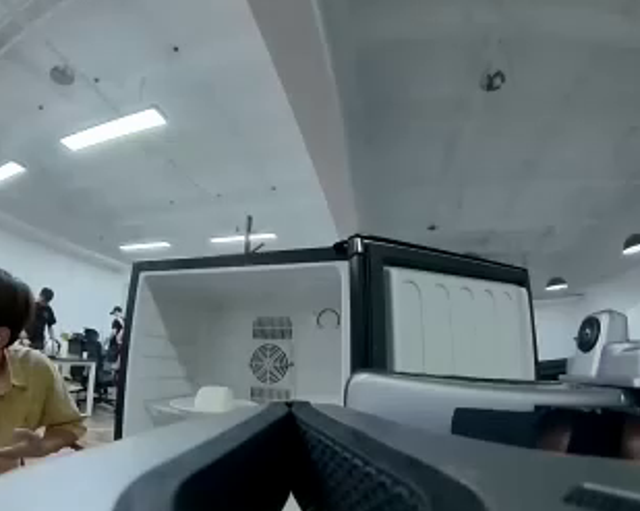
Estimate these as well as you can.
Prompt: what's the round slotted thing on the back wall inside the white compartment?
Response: a fan vent

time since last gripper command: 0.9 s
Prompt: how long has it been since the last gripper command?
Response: 0.9 s

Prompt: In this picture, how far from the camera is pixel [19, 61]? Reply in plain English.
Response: Roughly 5.4 feet from the viewpoint.

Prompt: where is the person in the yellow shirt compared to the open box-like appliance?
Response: to the left of it

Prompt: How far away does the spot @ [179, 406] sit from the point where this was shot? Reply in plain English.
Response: The depth is 1.5 feet.

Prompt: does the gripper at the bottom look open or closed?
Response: it looks closed, with the dark tips meeting in the middle.

